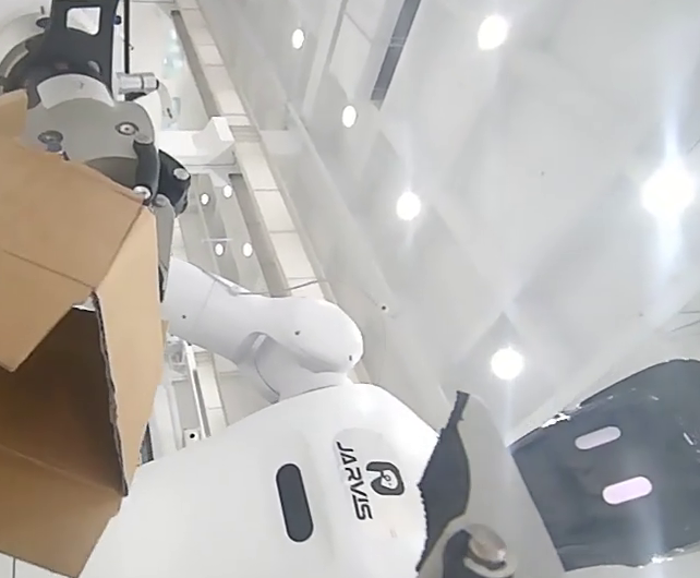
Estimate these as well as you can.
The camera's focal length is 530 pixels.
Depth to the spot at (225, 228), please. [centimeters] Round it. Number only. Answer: 662
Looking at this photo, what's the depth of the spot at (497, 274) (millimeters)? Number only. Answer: 5272
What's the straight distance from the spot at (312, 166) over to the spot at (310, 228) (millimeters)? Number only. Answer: 713
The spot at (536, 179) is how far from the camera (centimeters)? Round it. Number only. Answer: 503
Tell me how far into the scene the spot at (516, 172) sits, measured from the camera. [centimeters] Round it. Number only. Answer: 513
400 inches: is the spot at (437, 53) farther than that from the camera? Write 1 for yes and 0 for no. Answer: 0
